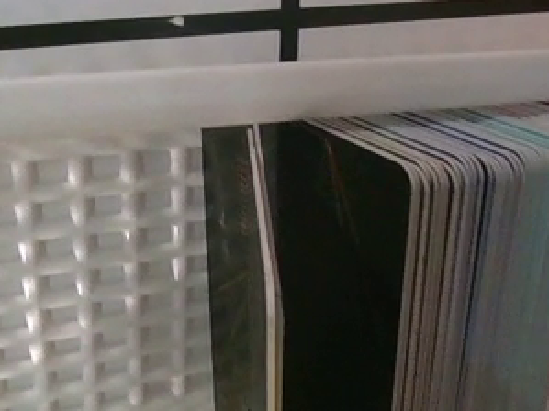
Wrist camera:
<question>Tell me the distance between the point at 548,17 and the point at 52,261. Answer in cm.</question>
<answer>11.8</answer>
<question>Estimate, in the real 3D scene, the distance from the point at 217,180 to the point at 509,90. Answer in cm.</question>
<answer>5.1</answer>
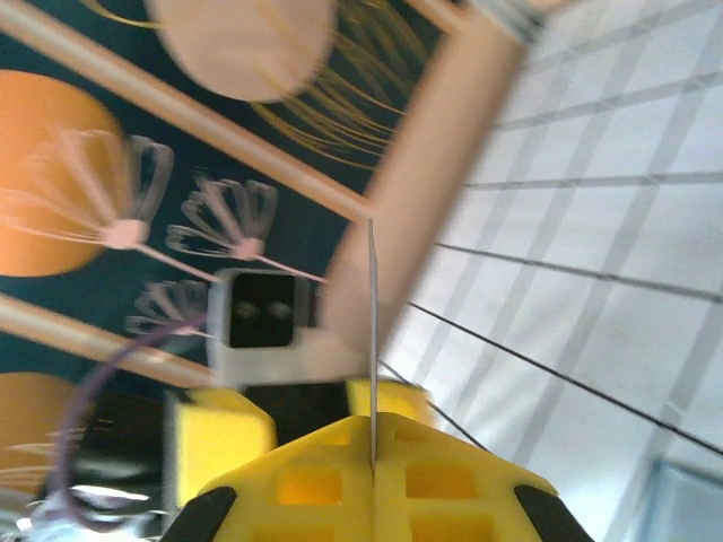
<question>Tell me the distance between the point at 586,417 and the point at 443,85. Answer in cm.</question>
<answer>57.7</answer>
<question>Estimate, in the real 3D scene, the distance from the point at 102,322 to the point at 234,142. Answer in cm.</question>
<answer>31.8</answer>
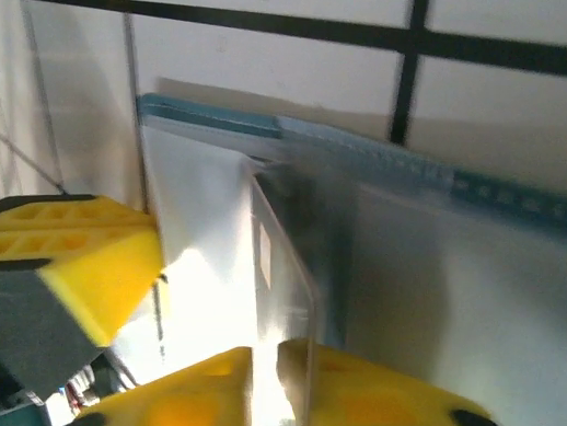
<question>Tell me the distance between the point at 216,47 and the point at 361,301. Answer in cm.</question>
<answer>7.1</answer>
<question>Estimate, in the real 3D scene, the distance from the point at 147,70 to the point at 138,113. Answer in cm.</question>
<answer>1.6</answer>
